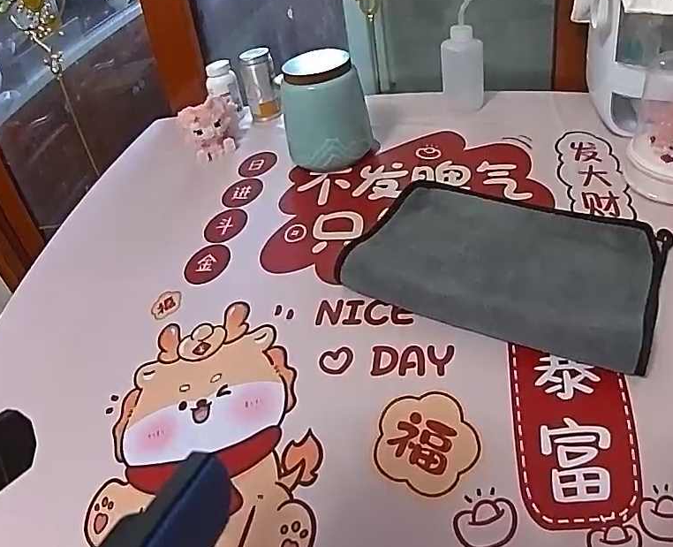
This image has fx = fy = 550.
Prompt: Compare the depth of the folded grey towel at x=509, y=274 and point x=548, y=34. Which is farther? Use a full sentence.
Response: As for the folded grey towel at x=509, y=274 and point x=548, y=34, the farther away is point x=548, y=34.

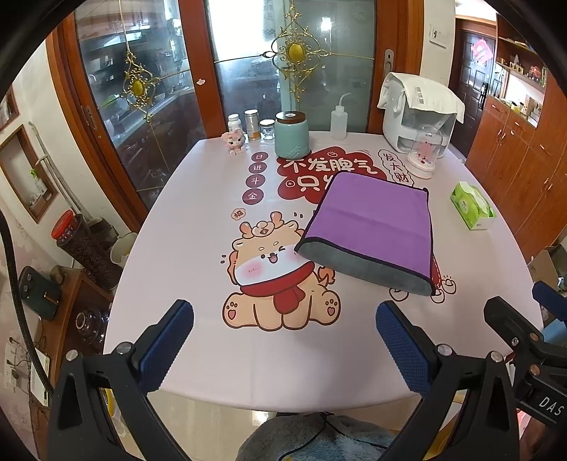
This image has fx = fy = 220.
Prompt: Compare the depth of the squeeze bottle at x=338, y=120 and the purple towel at x=372, y=220. Which is farther? Use a full sentence.
Response: As for the squeeze bottle at x=338, y=120 and the purple towel at x=372, y=220, the farther away is the squeeze bottle.

